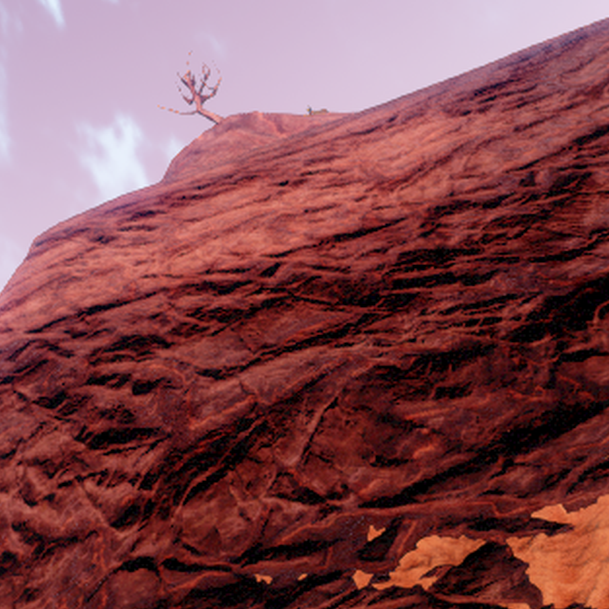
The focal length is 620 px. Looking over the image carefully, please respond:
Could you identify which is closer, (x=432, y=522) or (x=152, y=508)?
(x=432, y=522)

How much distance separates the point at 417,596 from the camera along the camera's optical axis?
97.5 inches

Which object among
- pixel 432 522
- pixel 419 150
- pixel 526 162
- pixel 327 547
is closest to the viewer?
pixel 432 522

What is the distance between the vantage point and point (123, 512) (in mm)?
4270

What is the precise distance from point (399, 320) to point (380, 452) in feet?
5.23

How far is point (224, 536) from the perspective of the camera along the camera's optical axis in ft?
12.0

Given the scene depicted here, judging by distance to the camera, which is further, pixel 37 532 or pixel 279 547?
pixel 37 532

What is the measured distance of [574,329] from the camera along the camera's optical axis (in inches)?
159

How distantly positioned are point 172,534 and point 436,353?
7.06 ft

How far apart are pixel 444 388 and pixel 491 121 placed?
618cm

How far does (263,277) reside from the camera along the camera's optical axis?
6967mm

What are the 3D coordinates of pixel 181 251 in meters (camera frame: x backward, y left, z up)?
(-8.45, 1.63, 0.68)

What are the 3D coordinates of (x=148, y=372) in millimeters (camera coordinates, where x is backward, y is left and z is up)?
(-5706, 1416, -635)

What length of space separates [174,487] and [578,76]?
813 centimetres

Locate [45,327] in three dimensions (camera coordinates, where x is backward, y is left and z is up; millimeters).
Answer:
(-7587, 3100, -301)

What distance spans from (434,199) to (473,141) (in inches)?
69.7

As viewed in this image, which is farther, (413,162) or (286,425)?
(413,162)

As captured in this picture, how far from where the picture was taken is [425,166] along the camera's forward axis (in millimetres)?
8549

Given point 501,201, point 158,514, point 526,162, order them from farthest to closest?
point 526,162 > point 501,201 > point 158,514

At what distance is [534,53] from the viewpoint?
11136 millimetres

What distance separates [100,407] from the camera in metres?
5.43

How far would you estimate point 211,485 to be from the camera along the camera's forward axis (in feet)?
13.5

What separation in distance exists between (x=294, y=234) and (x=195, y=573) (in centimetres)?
503
